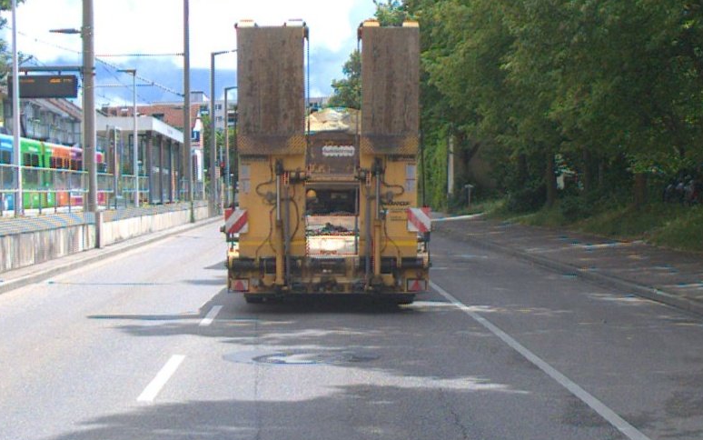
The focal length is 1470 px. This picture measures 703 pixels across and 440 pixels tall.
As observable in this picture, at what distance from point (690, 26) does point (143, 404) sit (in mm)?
19811

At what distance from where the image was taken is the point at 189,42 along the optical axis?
63.7 metres

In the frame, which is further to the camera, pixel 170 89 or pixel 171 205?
pixel 170 89

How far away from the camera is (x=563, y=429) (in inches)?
378

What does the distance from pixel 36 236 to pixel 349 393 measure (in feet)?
55.3

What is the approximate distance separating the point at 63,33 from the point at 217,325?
65.2 ft

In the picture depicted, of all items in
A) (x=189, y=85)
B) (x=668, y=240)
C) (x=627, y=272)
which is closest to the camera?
(x=627, y=272)

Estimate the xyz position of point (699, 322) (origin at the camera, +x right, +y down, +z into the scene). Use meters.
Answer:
(4.14, 1.16, 17.45)

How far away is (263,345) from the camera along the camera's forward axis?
49.1ft

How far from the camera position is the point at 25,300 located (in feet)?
66.6

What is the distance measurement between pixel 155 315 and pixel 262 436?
28.9 feet

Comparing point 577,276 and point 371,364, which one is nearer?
point 371,364

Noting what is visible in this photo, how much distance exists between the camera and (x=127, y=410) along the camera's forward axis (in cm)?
1043

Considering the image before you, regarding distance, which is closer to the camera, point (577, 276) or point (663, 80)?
point (577, 276)

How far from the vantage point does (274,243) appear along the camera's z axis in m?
17.9

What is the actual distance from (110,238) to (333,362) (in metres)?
24.4

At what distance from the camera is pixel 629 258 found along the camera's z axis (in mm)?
29465

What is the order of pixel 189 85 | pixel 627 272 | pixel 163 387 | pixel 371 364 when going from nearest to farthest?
pixel 163 387 → pixel 371 364 → pixel 627 272 → pixel 189 85

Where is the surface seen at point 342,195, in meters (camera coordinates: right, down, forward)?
(-0.18, -0.48, 29.51)

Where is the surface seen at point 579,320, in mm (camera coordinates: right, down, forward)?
(2738, 1150, 17669)

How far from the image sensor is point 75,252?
31.7 metres

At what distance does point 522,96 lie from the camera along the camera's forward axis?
39.0 m

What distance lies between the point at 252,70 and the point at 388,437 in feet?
29.1
